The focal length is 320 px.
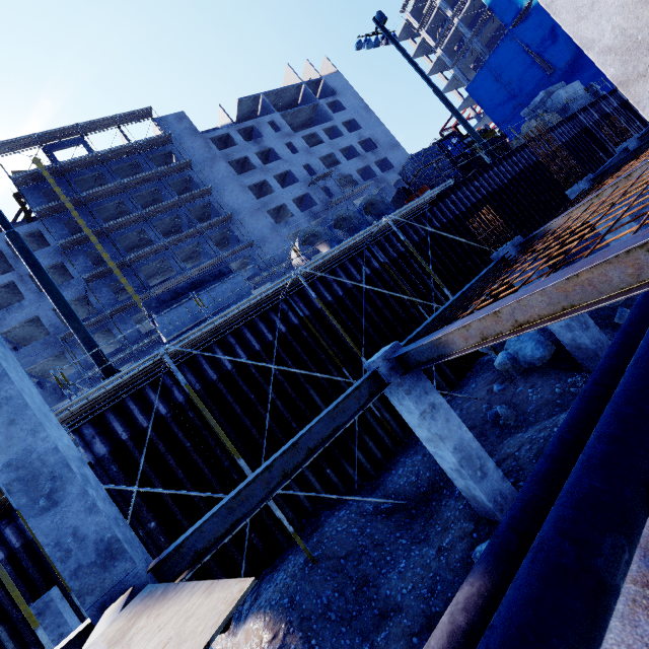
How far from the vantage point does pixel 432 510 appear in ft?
24.1

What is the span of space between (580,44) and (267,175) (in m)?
44.3

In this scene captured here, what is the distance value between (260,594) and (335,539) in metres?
2.08

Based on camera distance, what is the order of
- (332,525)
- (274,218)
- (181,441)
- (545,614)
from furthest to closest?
1. (274,218)
2. (181,441)
3. (332,525)
4. (545,614)

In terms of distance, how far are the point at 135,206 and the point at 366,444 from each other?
36.6 meters

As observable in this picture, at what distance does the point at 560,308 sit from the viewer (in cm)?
328

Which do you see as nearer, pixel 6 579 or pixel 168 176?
pixel 6 579

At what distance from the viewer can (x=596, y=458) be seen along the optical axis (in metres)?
3.64

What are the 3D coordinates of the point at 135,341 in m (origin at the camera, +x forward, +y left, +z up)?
(30.61, 17.84, -1.58)

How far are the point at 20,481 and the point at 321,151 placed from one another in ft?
164

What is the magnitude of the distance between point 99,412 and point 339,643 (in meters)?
7.04

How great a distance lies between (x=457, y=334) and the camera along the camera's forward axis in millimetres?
4504

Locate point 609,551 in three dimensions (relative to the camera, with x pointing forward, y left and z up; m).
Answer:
(2.98, -2.62, -2.08)

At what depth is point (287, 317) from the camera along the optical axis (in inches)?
412

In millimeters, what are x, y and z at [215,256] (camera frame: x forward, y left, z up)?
(35938, 12073, 7581)

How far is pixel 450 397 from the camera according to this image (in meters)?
11.0

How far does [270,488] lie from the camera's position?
16.1 feet

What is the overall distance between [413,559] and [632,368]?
509cm

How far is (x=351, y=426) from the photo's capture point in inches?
392

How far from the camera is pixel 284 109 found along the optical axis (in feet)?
170

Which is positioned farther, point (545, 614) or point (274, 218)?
point (274, 218)

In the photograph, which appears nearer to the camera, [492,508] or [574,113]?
[492,508]

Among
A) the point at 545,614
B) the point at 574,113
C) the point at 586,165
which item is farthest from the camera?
the point at 574,113
